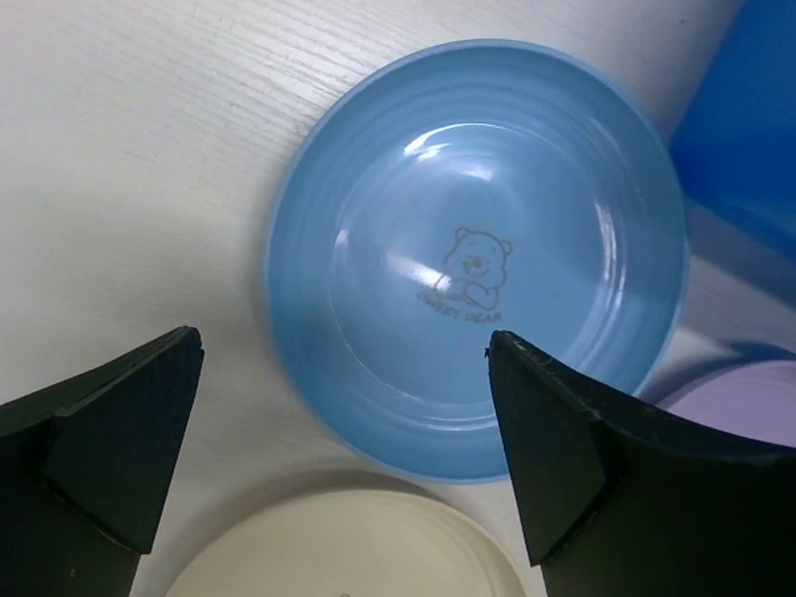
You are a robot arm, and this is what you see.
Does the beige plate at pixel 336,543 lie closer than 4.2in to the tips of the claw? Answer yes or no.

No

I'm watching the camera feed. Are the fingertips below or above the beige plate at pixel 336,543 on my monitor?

Above

